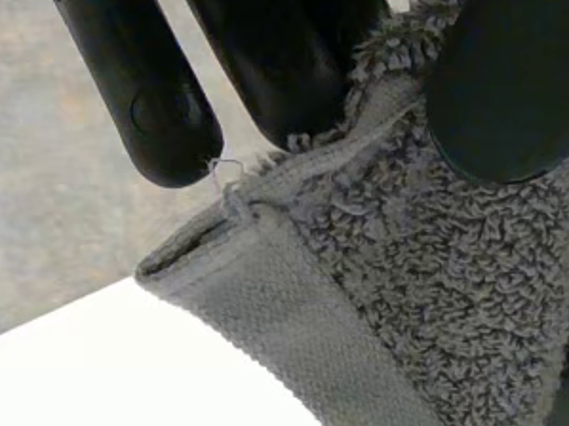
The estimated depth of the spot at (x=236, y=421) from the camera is thirty-seven centimetres.
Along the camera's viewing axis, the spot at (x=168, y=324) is fifty-four centimetres out.
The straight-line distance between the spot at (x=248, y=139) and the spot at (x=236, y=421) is thirty-four centimetres.
